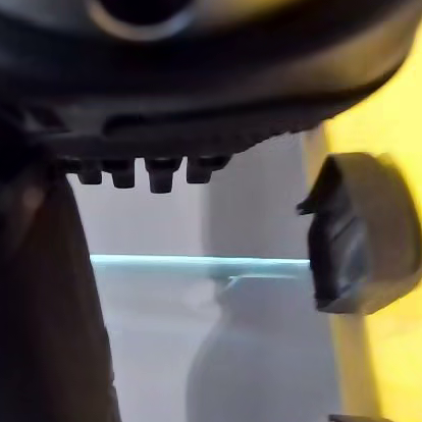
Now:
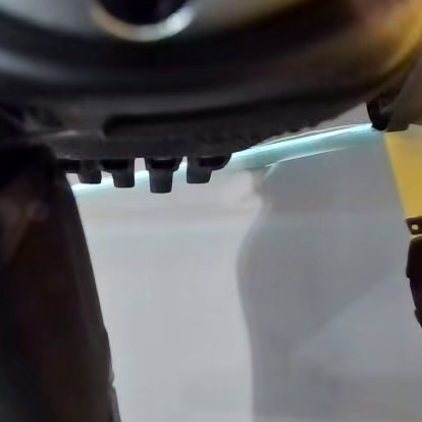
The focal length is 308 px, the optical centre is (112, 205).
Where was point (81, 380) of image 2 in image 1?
on the gripper
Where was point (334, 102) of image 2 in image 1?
on the gripper
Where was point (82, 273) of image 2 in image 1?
on the gripper
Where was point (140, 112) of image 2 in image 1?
on the gripper
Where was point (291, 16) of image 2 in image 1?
on the gripper
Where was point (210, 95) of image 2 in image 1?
on the gripper
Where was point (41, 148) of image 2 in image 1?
on the gripper
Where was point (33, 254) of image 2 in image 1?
on the gripper
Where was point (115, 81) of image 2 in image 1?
on the gripper
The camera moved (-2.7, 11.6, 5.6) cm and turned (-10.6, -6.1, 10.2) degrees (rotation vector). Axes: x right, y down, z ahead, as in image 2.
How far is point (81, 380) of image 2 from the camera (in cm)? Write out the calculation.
Same point in image 1: it moves with the camera, so can't triangulate
Depth ≈ 7.0 cm
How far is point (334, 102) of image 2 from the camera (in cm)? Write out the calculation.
Same point in image 1: it moves with the camera, so can't triangulate
Depth ≈ 6.0 cm
